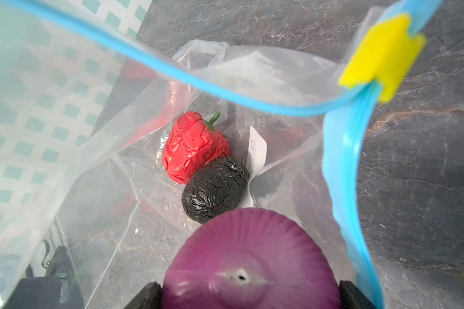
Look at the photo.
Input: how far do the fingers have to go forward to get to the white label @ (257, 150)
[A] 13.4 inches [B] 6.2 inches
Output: B
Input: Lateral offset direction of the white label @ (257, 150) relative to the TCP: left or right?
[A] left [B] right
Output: B
